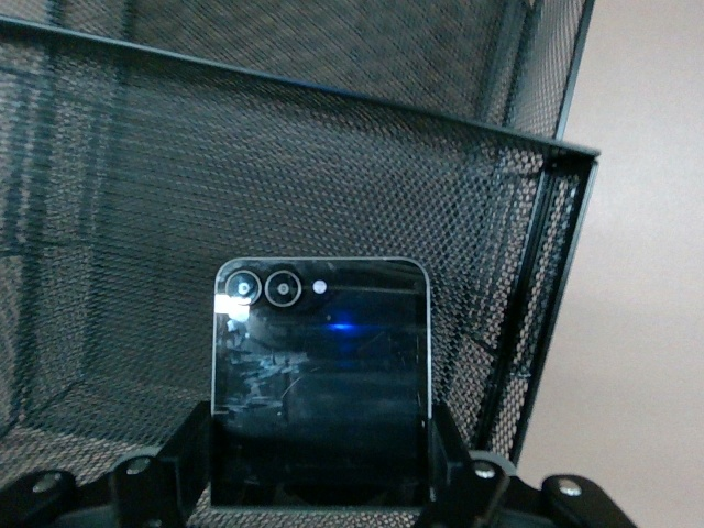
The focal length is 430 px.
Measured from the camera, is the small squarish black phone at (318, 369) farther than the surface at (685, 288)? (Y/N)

N.

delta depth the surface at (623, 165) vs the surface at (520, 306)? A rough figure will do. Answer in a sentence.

The surface at (623, 165) is farther from the camera than the surface at (520, 306) by 124 millimetres.

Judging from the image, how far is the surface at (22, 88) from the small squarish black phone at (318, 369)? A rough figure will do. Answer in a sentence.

Between the surface at (22, 88) and the small squarish black phone at (318, 369), the distance is 214 millimetres.

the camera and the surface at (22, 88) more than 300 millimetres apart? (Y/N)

N.

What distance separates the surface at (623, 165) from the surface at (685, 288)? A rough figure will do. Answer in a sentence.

In the real scene, the surface at (623, 165) and the surface at (685, 288) are separated by 105 millimetres, point to point.

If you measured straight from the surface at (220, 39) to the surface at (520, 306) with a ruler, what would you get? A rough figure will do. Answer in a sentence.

The segment joining the surface at (220, 39) and the surface at (520, 306) has a length of 244 millimetres.

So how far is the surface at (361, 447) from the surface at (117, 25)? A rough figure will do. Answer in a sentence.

The distance separating the surface at (361, 447) and the surface at (117, 25) is roughly 287 millimetres.

